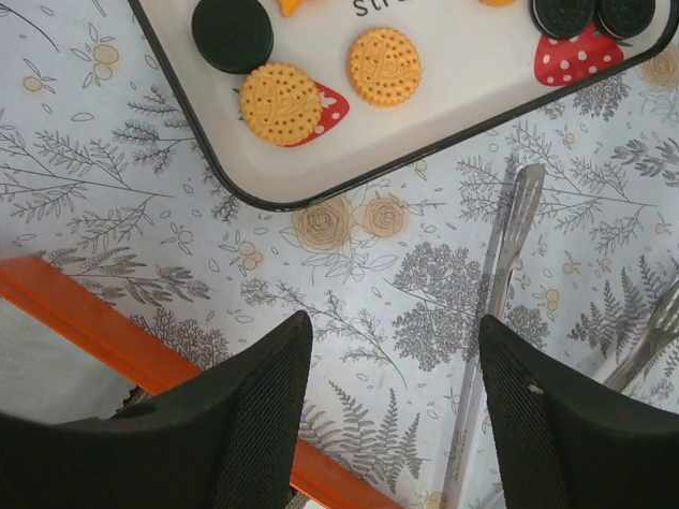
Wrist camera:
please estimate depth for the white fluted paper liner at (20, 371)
267 mm
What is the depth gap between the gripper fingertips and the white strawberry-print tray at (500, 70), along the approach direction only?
227 mm
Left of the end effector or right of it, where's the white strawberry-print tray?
Right
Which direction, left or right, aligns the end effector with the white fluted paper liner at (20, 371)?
Left
